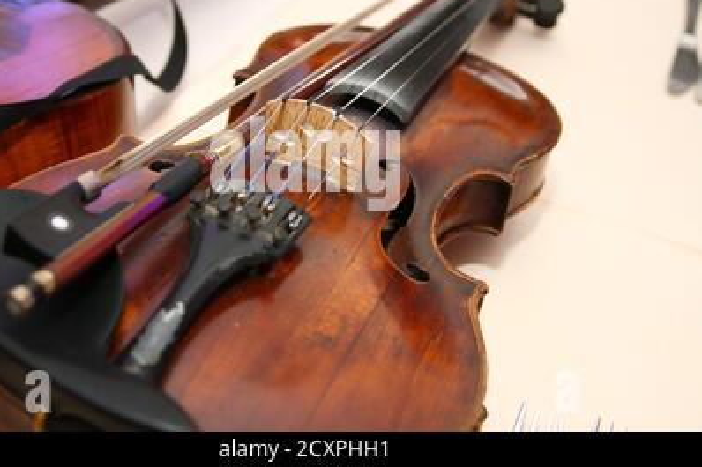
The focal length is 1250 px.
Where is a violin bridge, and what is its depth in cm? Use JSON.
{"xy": [316, 141], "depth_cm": 51.0}
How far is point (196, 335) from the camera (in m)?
0.424
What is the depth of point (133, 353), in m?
0.406
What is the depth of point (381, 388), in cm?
43.1
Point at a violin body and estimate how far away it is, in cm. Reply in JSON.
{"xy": [330, 286], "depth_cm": 45.9}
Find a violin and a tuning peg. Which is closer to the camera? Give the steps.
Violin: at (251, 252), depth ≈ 44.4 cm
Tuning peg: at (540, 7), depth ≈ 74.8 cm
Depths: 44.4 < 74.8
Closer: violin
